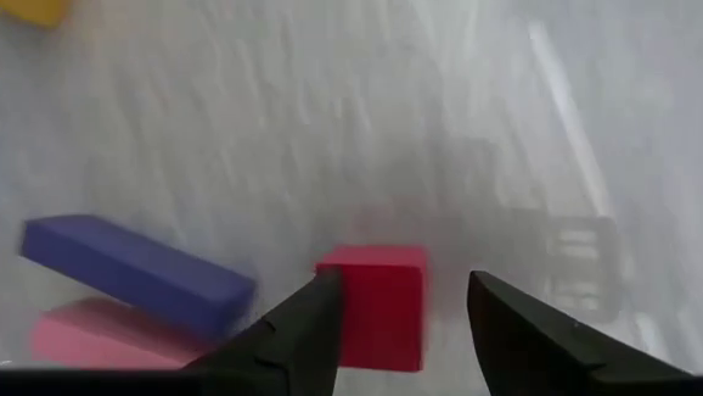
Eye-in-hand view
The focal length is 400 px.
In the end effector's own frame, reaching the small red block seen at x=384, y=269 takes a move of 0.3 inches left, 0.3 inches up and 0.2 inches back.
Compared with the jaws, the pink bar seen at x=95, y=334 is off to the left.
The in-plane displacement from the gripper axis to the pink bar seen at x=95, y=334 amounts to 4.1 inches left and 1.1 inches down.
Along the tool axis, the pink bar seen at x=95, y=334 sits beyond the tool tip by 0.6 inches.
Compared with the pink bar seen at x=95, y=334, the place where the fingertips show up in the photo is higher.
